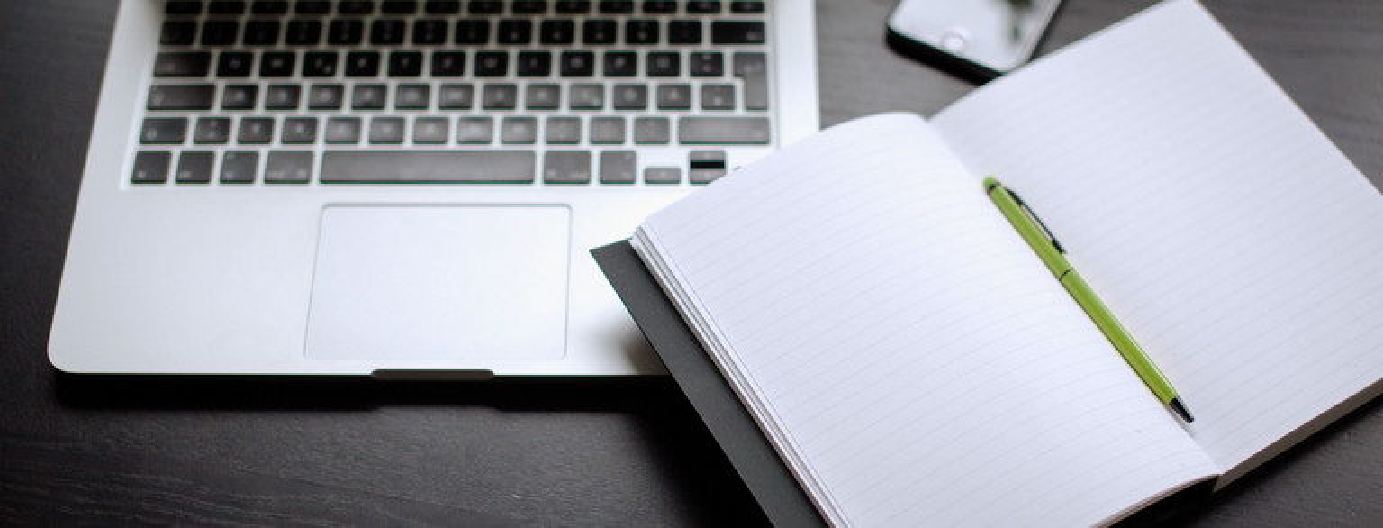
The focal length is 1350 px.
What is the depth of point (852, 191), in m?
0.522
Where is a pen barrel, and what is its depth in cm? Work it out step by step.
Location: (1119, 336)
Edge pixels: (1066, 273), (1171, 399)
Apparent span = sqrt((1171 - 1066)^2 + (399 - 273)^2) = 164 px
True span: about 6.3 cm
Distance = focal length * true span / apparent span = 1350 * 6.3 / 164 = 51.9 cm
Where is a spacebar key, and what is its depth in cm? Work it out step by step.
Location: (427, 166)
Edge pixels: (323, 166), (535, 166)
Apparent span = 535 - 323 = 212 px
True span: about 9.1 cm
Distance = focal length * true span / apparent span = 1350 * 9.1 / 212 = 57.9 cm
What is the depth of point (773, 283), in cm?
51.3
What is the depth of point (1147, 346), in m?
0.525
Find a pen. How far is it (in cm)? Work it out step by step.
Location: (1083, 292)
Edge pixels: (989, 177), (1189, 422)
Apparent span = sqrt((1189 - 989)^2 + (422 - 177)^2) = 316 px
True span: about 12.5 cm
Distance = focal length * true span / apparent span = 1350 * 12.5 / 316 = 53.4 cm
